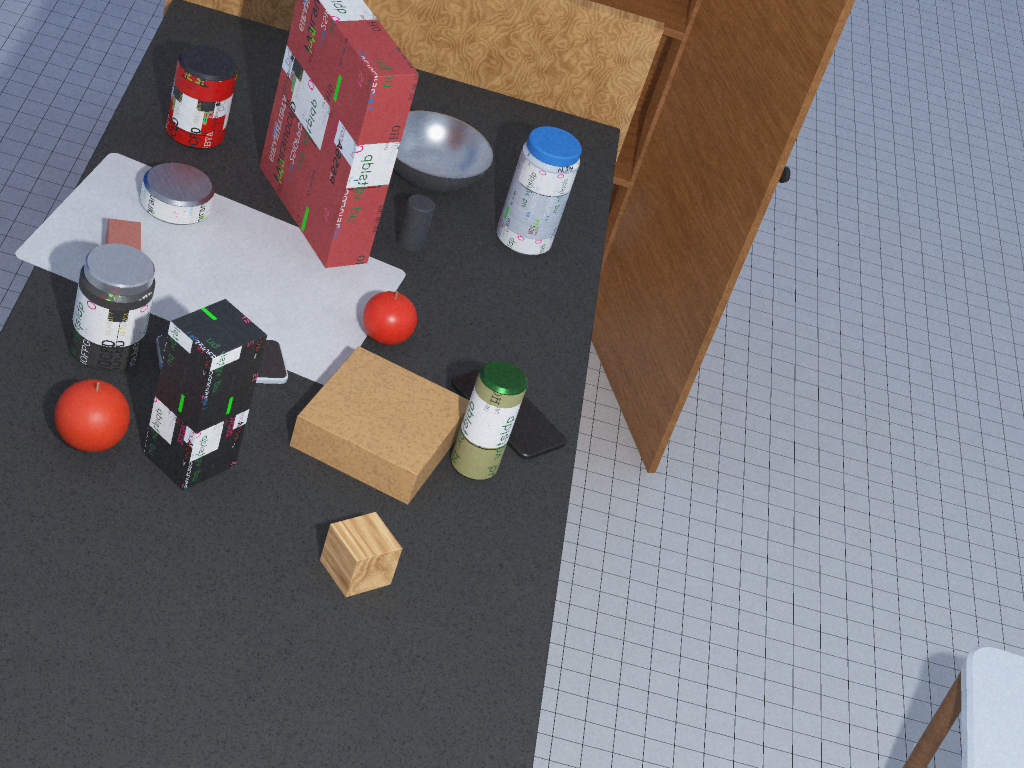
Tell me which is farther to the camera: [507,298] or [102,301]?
[507,298]

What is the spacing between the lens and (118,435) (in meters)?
2.074

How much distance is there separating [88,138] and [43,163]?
0.419 ft

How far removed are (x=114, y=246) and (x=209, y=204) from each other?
28.0 cm

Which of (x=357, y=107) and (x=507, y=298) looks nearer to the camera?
(x=357, y=107)

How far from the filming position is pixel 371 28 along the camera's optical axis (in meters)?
2.338

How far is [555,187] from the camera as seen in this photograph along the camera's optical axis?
2.491 meters

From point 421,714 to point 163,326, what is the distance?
586 millimetres

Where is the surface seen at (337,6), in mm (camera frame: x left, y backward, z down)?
(202, -2355, -436)

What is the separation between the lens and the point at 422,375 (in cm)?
233.0

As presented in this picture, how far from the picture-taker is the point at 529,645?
205.4 centimetres

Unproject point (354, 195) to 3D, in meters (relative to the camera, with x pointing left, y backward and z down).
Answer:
(0.183, -2.373, -0.219)

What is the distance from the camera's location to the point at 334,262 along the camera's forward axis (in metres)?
2.433

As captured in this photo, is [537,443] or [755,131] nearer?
[537,443]

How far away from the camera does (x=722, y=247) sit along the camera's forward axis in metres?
3.290

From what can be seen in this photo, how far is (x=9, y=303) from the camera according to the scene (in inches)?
135.24

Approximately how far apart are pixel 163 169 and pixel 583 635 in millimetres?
1135
